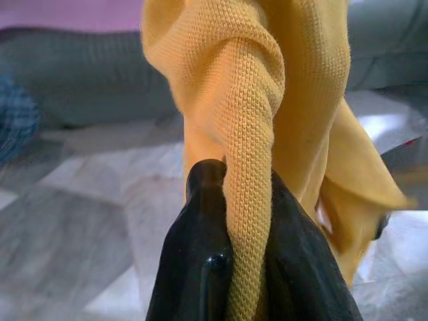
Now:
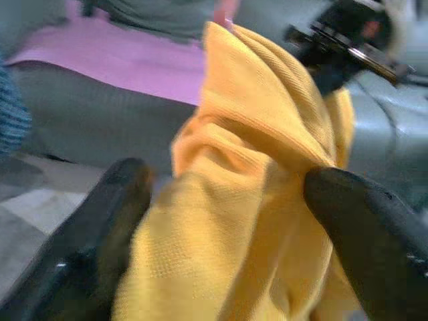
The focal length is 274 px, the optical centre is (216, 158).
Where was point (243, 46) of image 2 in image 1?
out of view
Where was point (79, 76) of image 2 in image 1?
[60, 34]
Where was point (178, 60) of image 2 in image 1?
out of view
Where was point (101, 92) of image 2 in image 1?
[89, 45]
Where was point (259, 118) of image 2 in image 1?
out of view
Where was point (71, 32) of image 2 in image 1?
out of view
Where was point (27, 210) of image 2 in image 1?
[66, 181]
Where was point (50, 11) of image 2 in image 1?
out of view
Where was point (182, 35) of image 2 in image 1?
out of view
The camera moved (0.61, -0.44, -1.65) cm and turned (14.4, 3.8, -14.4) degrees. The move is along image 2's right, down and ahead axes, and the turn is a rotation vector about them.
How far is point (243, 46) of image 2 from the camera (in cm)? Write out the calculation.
Match in image 1: out of view, so can't triangulate
Depth ≈ 11.5 cm
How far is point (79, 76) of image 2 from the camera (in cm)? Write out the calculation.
Match in image 1: (60, 34)
Lens distortion: small
With the camera's turn undone = (60, 34) rotated by (-14.4, -3.8, 14.4) degrees = (77, 73)
Shift in y = 73 - 76 = -3 px, too small to triangulate
Depth ≈ 68.3 cm
